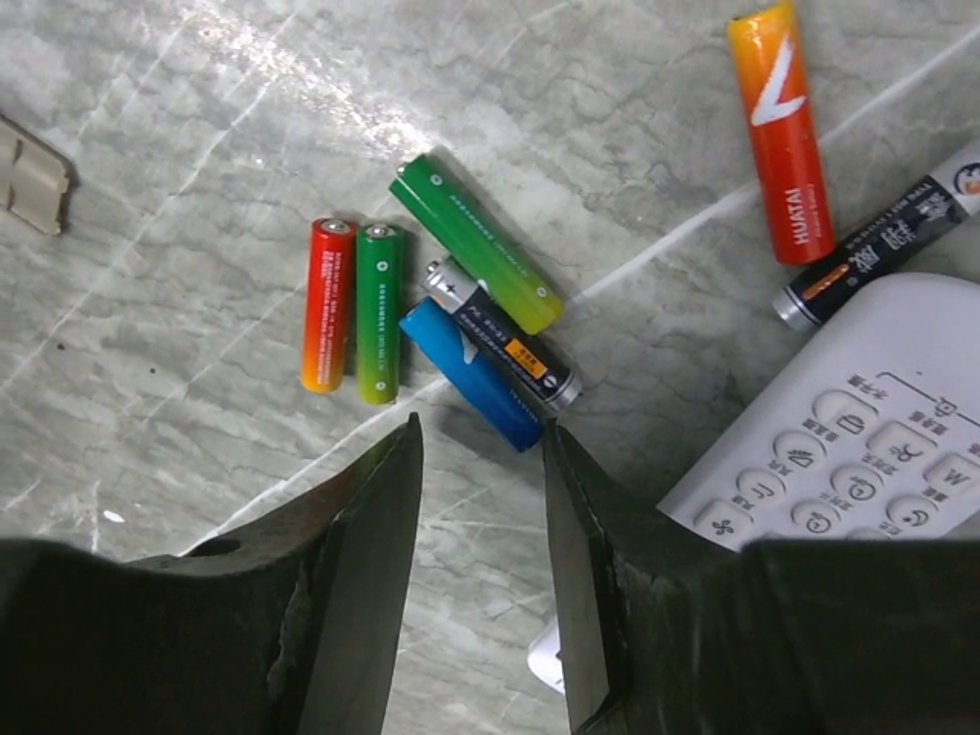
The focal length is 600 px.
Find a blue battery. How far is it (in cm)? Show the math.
Location: (470, 371)
Endpoints: (414, 309), (535, 441)
Size in the image = sqrt((535 - 414)**2 + (441 - 309)**2) = 179 px
Real size ~ 4.2 cm
Distance = focal length * real size / size in the image = 600 * 4.2 / 179 = 14.1 cm
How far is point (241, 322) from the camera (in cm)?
15.6
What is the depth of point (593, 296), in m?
0.13
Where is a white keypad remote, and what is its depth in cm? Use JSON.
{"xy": [859, 444], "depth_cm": 11.1}
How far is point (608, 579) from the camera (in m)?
0.05
